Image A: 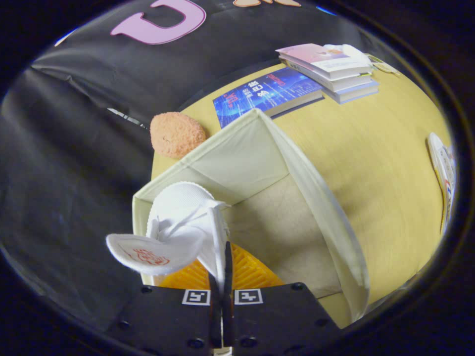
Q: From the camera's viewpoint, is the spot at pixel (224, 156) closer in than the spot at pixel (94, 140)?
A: yes
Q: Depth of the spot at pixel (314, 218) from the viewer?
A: The camera depth at the spot at pixel (314, 218) is 22.5 cm.
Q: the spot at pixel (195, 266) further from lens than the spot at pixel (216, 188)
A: no
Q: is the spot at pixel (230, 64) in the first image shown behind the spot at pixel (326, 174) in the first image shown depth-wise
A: yes
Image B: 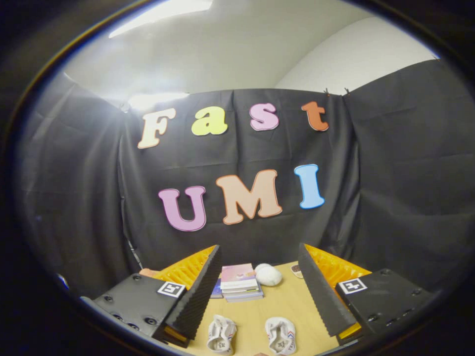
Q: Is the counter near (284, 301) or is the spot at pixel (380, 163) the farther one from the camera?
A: Comparing how far the counter near (284, 301) and the spot at pixel (380, 163) are from the camera, the farther is the spot at pixel (380, 163).
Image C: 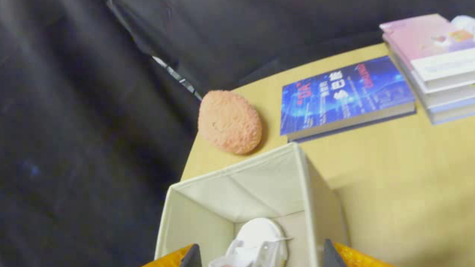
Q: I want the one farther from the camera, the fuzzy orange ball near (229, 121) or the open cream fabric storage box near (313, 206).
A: Seen from the camera, of the fuzzy orange ball near (229, 121) and the open cream fabric storage box near (313, 206) the further one is the fuzzy orange ball.
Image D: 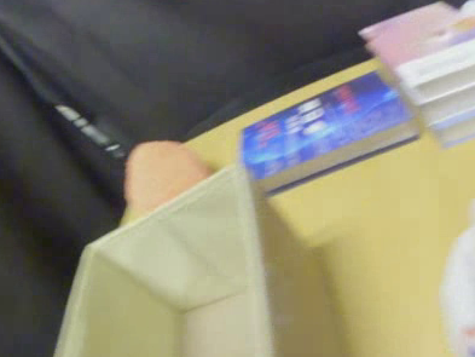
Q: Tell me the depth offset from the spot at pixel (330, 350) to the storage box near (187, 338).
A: The depth of the storage box near (187, 338) minus the depth of the spot at pixel (330, 350) comes out to 12.5 cm.
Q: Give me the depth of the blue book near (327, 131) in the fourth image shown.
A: The blue book near (327, 131) in the fourth image shown lies at roughly 53.7 cm from the camera.
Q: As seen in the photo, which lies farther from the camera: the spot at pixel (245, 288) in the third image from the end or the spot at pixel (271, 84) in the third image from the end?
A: Between the spot at pixel (245, 288) in the third image from the end and the spot at pixel (271, 84) in the third image from the end, the greater distance from the camera belongs to the spot at pixel (271, 84) in the third image from the end.
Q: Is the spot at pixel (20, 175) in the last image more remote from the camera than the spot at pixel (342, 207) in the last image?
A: yes
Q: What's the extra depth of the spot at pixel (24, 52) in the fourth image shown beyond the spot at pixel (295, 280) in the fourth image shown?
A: The difference in camera distance, the spot at pixel (24, 52) in the fourth image shown minus the spot at pixel (295, 280) in the fourth image shown, is 51.8 cm.
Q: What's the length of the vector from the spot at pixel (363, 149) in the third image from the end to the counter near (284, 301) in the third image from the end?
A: The distance of the spot at pixel (363, 149) in the third image from the end from the counter near (284, 301) in the third image from the end is about 120.5 cm.
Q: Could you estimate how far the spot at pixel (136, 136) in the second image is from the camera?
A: The estimated depth of the spot at pixel (136, 136) in the second image from the camera is 103.3 cm.
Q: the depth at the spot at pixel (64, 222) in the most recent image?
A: The distance from the camera to the spot at pixel (64, 222) in the most recent image is 77.7 cm.
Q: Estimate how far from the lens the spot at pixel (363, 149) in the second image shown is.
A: The spot at pixel (363, 149) in the second image shown has a depth from the camera of 90.5 cm.
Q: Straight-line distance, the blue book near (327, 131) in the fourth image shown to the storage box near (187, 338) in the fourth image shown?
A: The actual distance between the blue book near (327, 131) in the fourth image shown and the storage box near (187, 338) in the fourth image shown is close to 35.7 cm.
